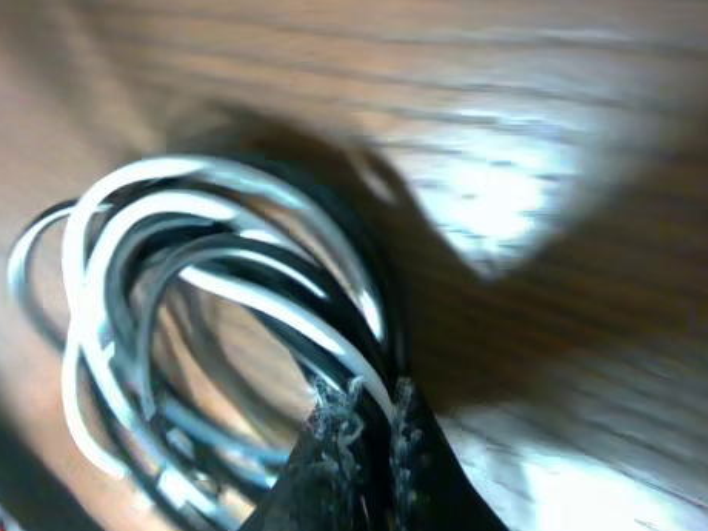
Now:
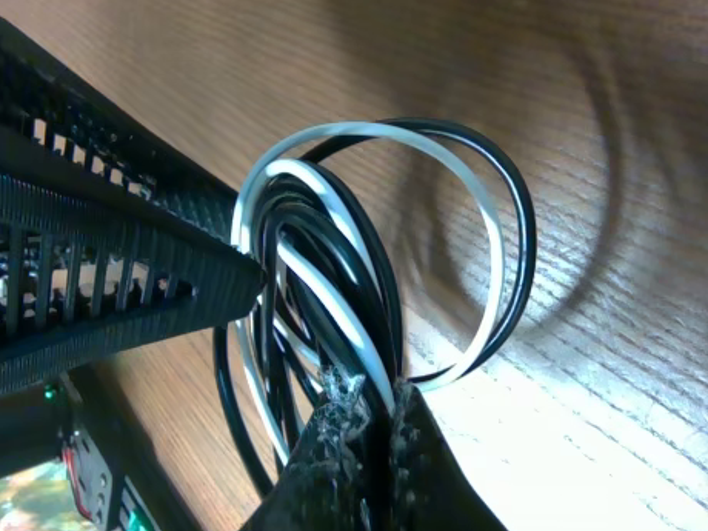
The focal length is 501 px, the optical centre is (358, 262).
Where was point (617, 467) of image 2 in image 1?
hidden
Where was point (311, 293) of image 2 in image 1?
moved
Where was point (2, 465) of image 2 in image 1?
out of view
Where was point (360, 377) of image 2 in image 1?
moved
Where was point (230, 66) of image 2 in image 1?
out of view
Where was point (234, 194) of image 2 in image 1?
moved
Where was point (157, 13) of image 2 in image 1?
out of view
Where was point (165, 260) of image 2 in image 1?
moved
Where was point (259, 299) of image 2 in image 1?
moved
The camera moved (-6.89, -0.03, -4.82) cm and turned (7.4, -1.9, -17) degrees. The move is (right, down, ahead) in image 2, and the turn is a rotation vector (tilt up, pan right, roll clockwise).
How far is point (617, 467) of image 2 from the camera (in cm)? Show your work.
Same point in image 1: hidden, so can't triangulate
Estimated depth ≈ 14.3 cm
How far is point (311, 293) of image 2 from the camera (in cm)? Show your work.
Same point in image 1: it moved, so can't triangulate
Estimated depth ≈ 10.7 cm
